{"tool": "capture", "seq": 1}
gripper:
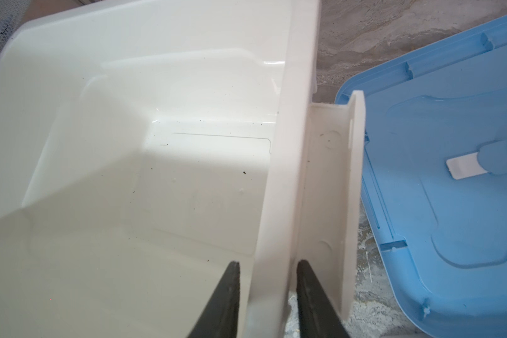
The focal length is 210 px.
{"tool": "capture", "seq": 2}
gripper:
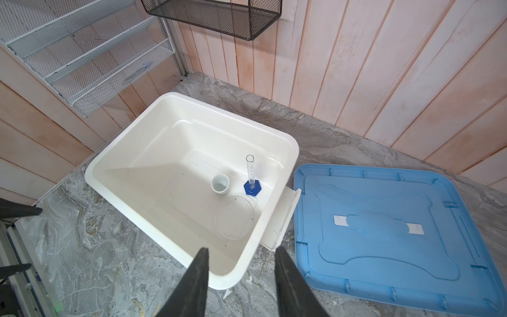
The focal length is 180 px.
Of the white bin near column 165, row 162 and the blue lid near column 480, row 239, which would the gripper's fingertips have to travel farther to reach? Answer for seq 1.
white bin

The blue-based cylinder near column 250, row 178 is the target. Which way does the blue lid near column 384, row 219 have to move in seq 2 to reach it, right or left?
left

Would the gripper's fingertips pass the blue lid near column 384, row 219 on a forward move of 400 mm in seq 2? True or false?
True

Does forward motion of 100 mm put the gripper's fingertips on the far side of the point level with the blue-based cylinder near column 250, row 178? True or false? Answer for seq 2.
False

